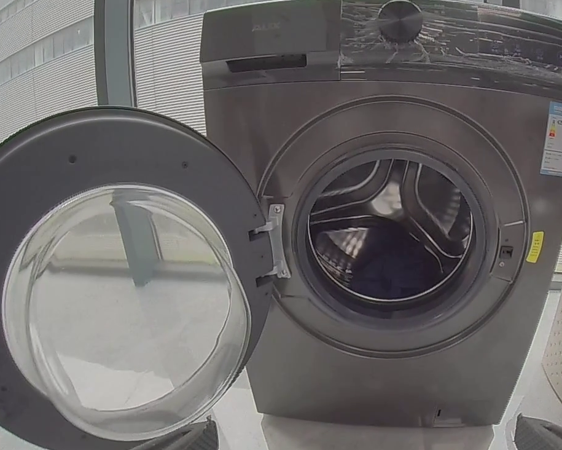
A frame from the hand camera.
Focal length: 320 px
<question>From the camera, how far is the spot at pixel [185, 44]?</question>
<answer>1235mm.</answer>
<question>Is distance camera to the spot at pixel [316, 30] smaller than 260mm? Write 1 for yes and 0 for no.</question>
<answer>0</answer>
<question>distance camera the spot at pixel [400, 315]</question>
<answer>536mm.</answer>
<question>At what distance from the camera does the spot at pixel [434, 396] appear?</question>
<answer>551mm.</answer>
